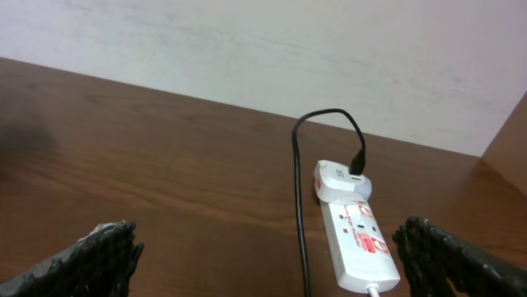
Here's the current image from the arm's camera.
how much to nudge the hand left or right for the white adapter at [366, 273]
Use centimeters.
right 10.4 centimeters

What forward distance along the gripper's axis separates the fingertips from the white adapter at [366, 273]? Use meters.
0.117 meters

